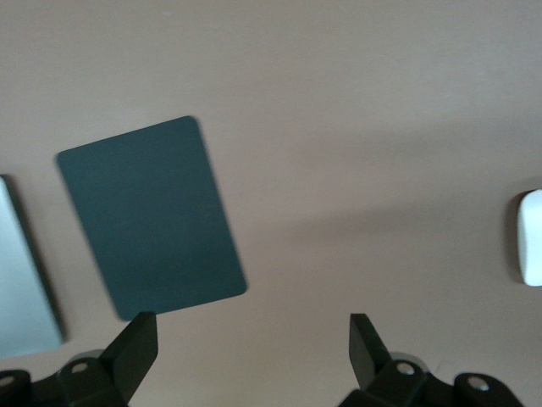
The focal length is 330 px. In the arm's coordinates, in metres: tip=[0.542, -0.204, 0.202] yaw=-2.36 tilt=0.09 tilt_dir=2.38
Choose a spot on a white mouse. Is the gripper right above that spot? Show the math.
White mouse: pixel (529, 214)
Spot straight below the gripper: (263, 229)
Offset right in the picture ≈ 0.284 m
Offset up in the picture ≈ 0.017 m
Picture right, in the arm's axes = (cos(yaw), sin(yaw)) = (cos(-2.36), sin(-2.36)) = (-0.710, -0.704)
Picture up, in the arm's axes = (-sin(yaw), cos(yaw)) = (0.704, -0.710)
Move = offset right * picture right + offset up * picture up = 0.284 * (-0.710, -0.704) + 0.017 * (0.704, -0.710) = (-0.190, -0.212) m
New position = tip + move = (0.542, -0.204) + (-0.190, -0.212) = (0.352, -0.416) m
Distance to move = sqrt((-0.190)^2 + (-0.212)^2) = 0.285 m
Lined up (within 0.02 m)? 0.285 >= 0.02, so no
